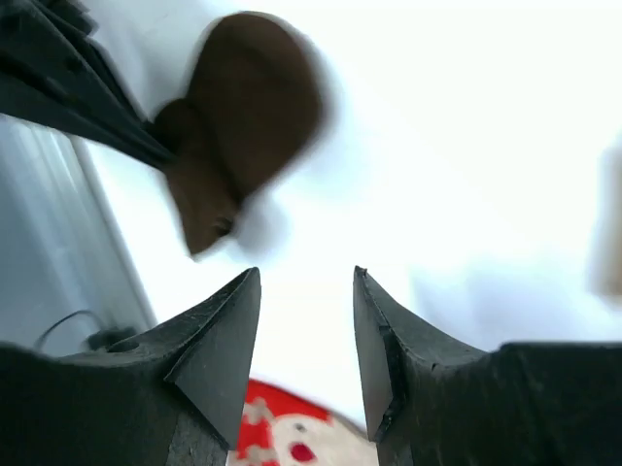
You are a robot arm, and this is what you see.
<question>How far does the surface at <125, 200> lie from the point of view of this shot? Report lengths in centimeters.</question>
<answer>30.7 cm</answer>
<question>What's the camera depth reading for the surface at <437, 152>? Report lengths in centimeters.</question>
<answer>20.1 cm</answer>
<question>Guess how far the surface at <474, 396> is from the lens. Report lengths in centimeters.</question>
<answer>4.1 cm</answer>
<question>Calculate the distance from the surface at <474, 396> to the surface at <437, 152>. Report lengths in centimeters.</question>
<answer>17.7 cm</answer>
